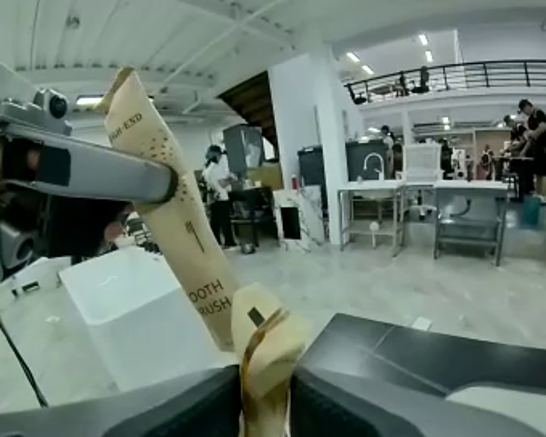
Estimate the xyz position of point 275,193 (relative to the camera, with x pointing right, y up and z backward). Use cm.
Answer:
(3.6, 35.3, -345.7)

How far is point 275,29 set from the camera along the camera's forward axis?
2855mm

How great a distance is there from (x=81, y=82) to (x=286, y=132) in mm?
3134

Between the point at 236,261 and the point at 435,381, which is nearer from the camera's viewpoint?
the point at 435,381

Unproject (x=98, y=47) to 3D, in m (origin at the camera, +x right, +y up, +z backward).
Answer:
(-2.050, 2.154, -2.286)

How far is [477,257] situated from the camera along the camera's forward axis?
7.374 ft

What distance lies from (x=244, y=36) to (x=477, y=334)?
13.124 feet

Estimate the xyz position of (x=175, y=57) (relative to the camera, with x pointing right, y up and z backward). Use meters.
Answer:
(-1.351, 2.366, -3.093)

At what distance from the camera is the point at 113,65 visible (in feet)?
9.134

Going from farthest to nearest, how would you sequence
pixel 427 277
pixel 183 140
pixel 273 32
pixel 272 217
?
pixel 183 140 → pixel 272 217 → pixel 273 32 → pixel 427 277

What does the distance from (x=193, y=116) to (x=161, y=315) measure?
520.8 cm

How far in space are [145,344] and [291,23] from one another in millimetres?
3779

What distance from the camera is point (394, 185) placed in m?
2.690

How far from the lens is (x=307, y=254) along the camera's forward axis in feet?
10.455

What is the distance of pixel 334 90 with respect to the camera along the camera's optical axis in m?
3.037

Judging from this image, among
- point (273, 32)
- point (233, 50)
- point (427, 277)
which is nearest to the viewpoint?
point (427, 277)

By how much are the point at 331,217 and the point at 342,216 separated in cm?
16.5

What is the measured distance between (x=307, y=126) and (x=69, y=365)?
4.585m

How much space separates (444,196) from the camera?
2325mm

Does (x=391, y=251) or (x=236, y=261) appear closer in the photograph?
(x=391, y=251)

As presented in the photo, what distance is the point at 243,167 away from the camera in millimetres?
4483

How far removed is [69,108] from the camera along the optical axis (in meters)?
3.518
